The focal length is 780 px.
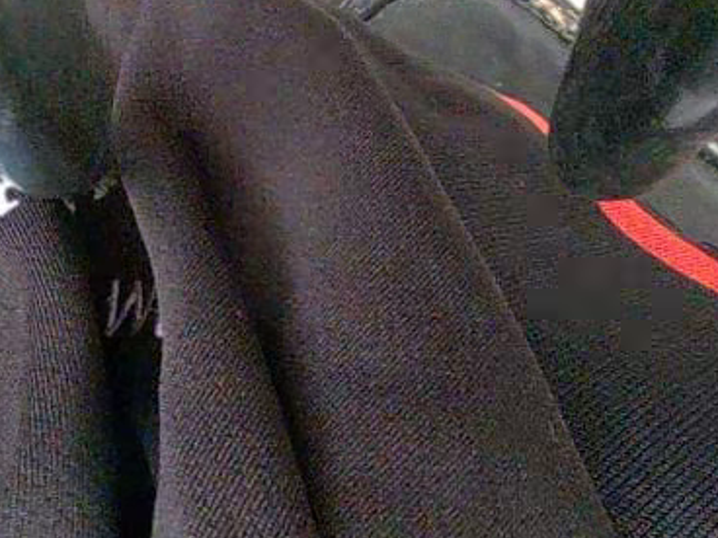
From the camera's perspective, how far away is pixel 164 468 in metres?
0.077

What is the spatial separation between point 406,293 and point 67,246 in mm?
45

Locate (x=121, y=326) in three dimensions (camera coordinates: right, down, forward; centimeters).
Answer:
(-3.0, 0.7, 9.7)

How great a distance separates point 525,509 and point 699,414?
4.0 centimetres

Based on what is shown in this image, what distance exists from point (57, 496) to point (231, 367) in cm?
2.2

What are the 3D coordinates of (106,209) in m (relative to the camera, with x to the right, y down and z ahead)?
(-0.035, -0.008, 0.105)

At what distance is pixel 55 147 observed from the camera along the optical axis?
0.089 m

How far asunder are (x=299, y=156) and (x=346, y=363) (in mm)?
31

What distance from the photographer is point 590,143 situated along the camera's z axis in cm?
10.2

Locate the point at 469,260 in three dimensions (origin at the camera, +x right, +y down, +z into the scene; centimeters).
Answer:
(1.3, -0.1, 9.7)

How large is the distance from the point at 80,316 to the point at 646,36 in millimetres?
70

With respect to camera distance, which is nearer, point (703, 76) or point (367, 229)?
point (703, 76)

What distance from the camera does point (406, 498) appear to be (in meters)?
0.079

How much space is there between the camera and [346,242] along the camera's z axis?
0.314 feet

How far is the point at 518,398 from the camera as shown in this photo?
0.293 feet

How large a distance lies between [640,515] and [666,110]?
51 millimetres

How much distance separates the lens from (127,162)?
0.349 ft

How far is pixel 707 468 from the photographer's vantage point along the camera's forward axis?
0.104m

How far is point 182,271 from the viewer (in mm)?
94
